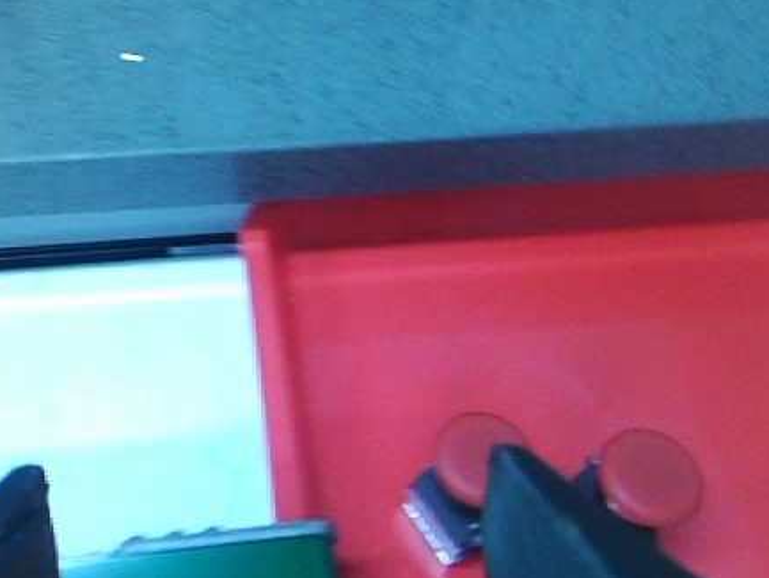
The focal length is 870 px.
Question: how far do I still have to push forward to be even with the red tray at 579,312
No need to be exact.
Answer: 324 mm

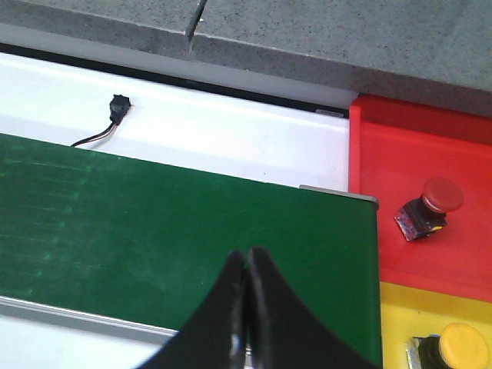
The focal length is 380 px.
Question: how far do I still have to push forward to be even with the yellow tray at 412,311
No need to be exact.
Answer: 212 mm

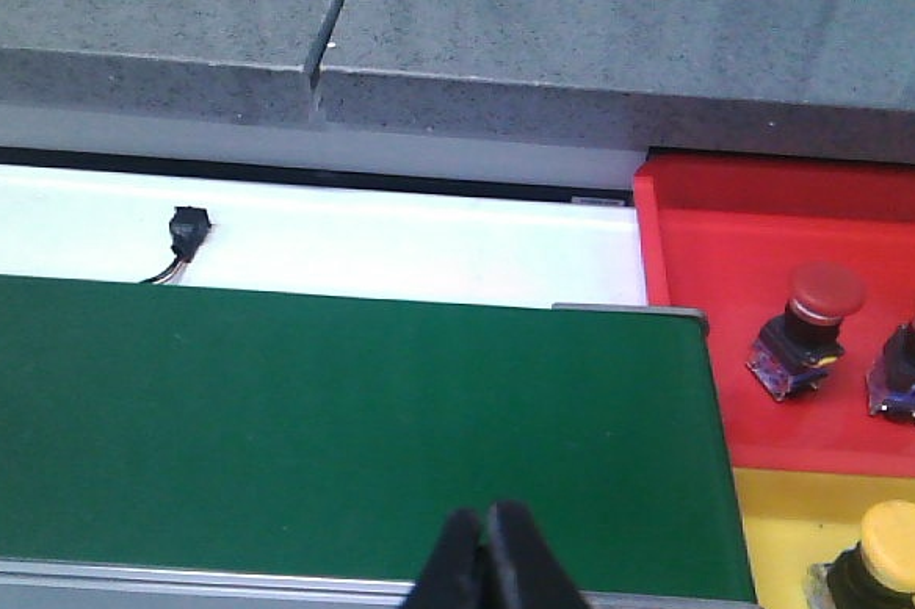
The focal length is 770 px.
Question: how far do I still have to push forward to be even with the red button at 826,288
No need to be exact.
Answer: 283 mm

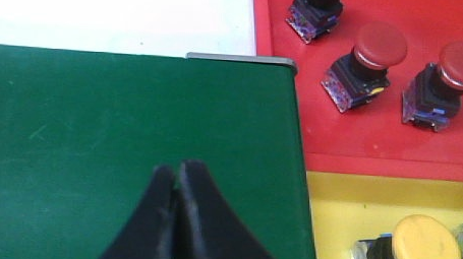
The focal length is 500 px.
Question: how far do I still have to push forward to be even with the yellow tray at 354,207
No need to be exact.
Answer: 214 mm

